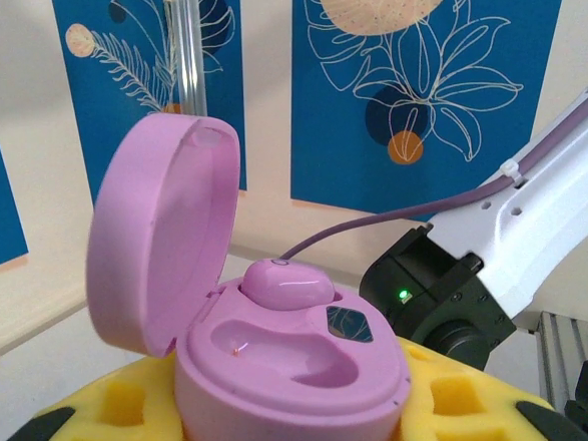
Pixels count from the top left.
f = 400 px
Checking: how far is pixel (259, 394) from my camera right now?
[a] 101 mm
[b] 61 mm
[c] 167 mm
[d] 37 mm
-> b
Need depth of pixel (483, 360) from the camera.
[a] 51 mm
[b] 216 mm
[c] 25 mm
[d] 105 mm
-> b
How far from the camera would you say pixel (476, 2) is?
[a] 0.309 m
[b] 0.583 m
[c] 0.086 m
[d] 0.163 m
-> b
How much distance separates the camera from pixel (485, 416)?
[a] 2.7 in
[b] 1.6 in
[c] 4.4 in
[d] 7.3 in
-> a
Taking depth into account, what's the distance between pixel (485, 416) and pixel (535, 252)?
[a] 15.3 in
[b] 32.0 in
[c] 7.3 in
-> c
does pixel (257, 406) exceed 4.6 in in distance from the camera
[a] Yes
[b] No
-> b
